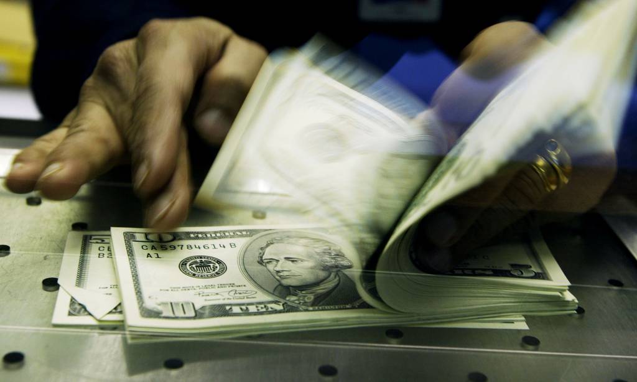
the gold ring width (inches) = 0.7
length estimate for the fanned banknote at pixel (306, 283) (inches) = 6.3
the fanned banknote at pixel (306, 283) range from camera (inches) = 13.0
